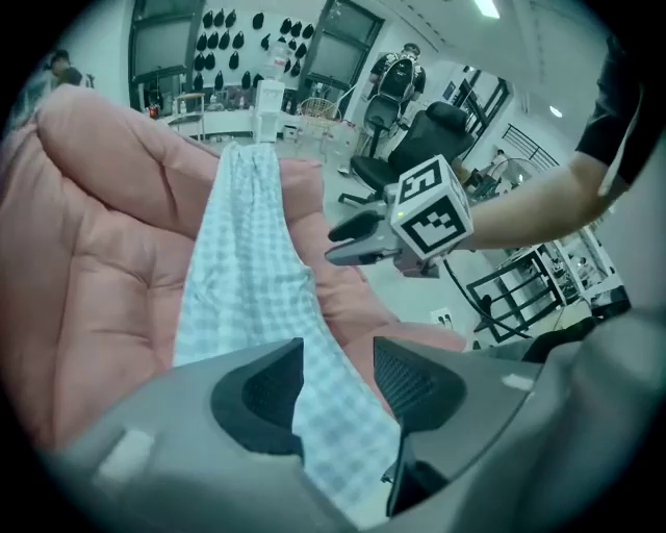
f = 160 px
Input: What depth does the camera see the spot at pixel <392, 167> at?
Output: I'd say 116.2 centimetres.
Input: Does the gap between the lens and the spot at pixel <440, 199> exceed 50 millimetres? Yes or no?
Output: Yes.
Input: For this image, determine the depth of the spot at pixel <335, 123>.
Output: The depth is 200.1 centimetres.
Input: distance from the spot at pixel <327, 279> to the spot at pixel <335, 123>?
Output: roughly 270.9 centimetres
